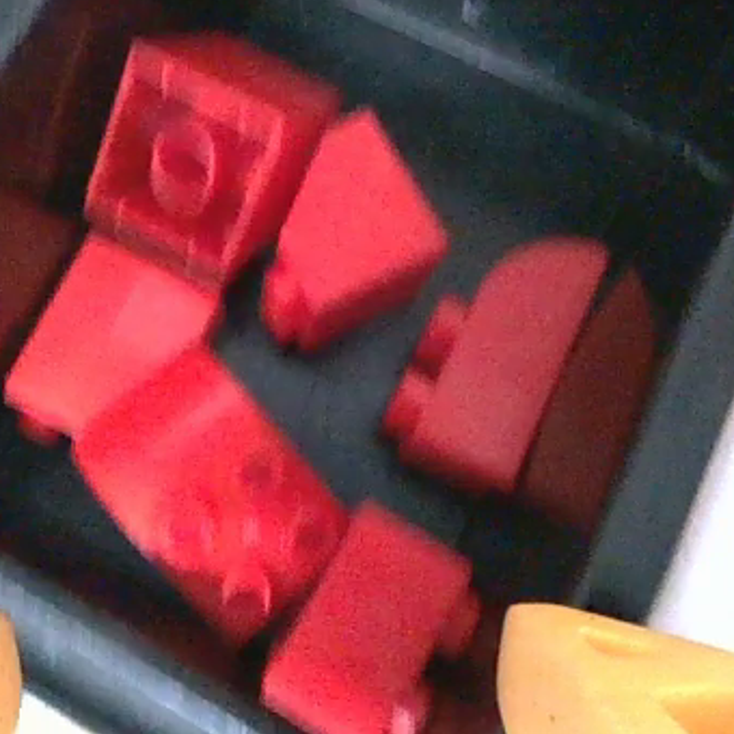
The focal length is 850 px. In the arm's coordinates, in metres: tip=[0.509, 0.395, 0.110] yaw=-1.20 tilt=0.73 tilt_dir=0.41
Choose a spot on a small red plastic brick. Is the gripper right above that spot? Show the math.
Small red plastic brick: at (389, 603)
Spot straight below the gripper: (271, 624)
Error right in the picture ≈ 0.019 m
Error up in the picture ≈ 0.002 m
Picture right, in the arm's axes = (cos(yaw), sin(yaw)) = (cos(-1.20), sin(-1.20)) = (0.362, -0.932)
Picture up, in the arm's axes = (-sin(yaw), cos(yaw)) = (0.932, 0.362)
Move = error right × picture right + error up × picture up = 0.019 × (0.362, -0.932) + 0.002 × (0.932, 0.362) = (0.009, -0.017) m
Goal = tip + move = (0.509, 0.395) + (0.009, -0.017) = (0.518, 0.378) m
Length of the move = √(0.009² + (-0.017)²) = 0.019 m
Lined up (within 0.02 m)? 0.019 < 0.02, so yes
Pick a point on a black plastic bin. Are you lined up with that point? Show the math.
Black plastic bin: at (616, 24)
Spot straight below the gripper: (271, 624)
Error right in the picture ≈ 0.074 m
Error up in the picture ≈ 0.112 m
Picture right, in the arm's axes = (cos(yaw), sin(yaw)) = (cos(-1.20), sin(-1.20)) = (0.362, -0.932)
Picture up, in the arm's axes = (-sin(yaw), cos(yaw)) = (0.932, 0.362)
Move = error right × picture right + error up × picture up = 0.074 × (0.362, -0.932) + 0.112 × (0.932, 0.362) = (0.131, -0.028) m
Goal = tip + move = (0.509, 0.395) + (0.131, -0.028) = (0.640, 0.367) m
Length of the move = √(0.131² + (-0.028)²) = 0.134 m
Lined up (within 0.02 m)? 0.134 ≥ 0.02, so no
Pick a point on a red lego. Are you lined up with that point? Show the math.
Red lego: at (361, 242)
Spot straight below the gripper: (271, 624)
Error right in the picture ≈ 0.019 m
Error up in the picture ≈ 0.068 m
Picture right, in the arm's axes = (cos(yaw), sin(yaw)) = (cos(-1.20), sin(-1.20)) = (0.362, -0.932)
Picture up, in the arm's axes = (-sin(yaw), cos(yaw)) = (0.932, 0.362)
Move = error right × picture right + error up × picture up = 0.019 × (0.362, -0.932) + 0.068 × (0.932, 0.362) = (0.070, 0.007) m
Goal = tip + move = (0.509, 0.395) + (0.070, 0.007) = (0.579, 0.402) m
Length of the move = √(0.070² + 0.007²) = 0.070 m
Lined up (within 0.02 m)? 0.070 ≥ 0.02, so no
